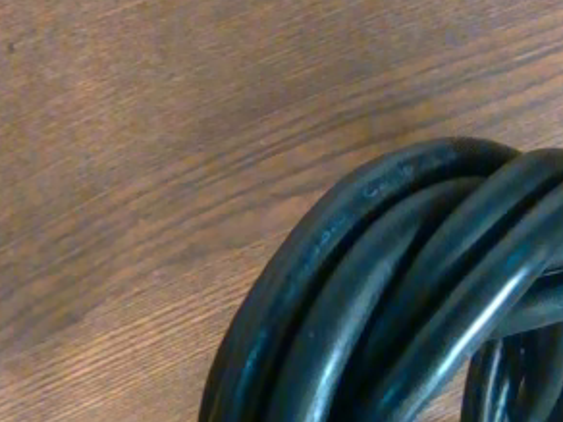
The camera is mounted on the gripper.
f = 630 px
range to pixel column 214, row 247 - 0.250 meters.
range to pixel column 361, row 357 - 0.078 meters.
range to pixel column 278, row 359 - 0.076 meters.
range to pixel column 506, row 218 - 0.082 meters.
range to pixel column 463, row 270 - 0.079 meters.
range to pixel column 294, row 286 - 0.078 meters.
